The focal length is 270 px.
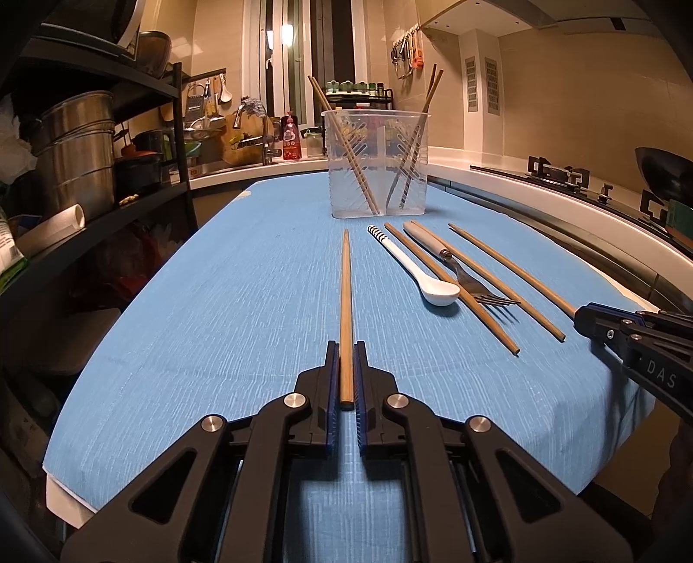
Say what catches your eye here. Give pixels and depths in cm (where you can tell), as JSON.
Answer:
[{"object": "dark shelf rack", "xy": [130, 87]}, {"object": "clear holder", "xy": [377, 165]}, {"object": "chopstick", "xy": [345, 303], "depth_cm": 17.6}]

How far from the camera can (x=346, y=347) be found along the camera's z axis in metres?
0.138

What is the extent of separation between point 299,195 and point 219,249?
304 mm

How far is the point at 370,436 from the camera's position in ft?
0.219

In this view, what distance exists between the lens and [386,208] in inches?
14.81

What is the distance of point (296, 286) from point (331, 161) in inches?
8.57

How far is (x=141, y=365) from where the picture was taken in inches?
4.80

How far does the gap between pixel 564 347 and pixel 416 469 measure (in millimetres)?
138

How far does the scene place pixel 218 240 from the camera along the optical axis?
32.0cm

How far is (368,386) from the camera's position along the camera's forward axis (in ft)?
0.281

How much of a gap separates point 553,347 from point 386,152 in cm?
31.8

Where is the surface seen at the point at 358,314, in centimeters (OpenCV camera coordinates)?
(0.7, 2.1, 16.9)

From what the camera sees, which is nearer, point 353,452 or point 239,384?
point 353,452

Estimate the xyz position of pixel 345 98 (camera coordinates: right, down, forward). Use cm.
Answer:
(-1.0, -100.9, 121.2)

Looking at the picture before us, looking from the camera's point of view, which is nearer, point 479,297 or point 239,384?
point 239,384

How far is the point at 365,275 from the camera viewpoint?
21.5 cm

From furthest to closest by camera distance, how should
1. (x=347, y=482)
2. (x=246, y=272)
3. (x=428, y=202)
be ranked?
(x=428, y=202), (x=246, y=272), (x=347, y=482)

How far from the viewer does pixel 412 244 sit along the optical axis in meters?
0.265
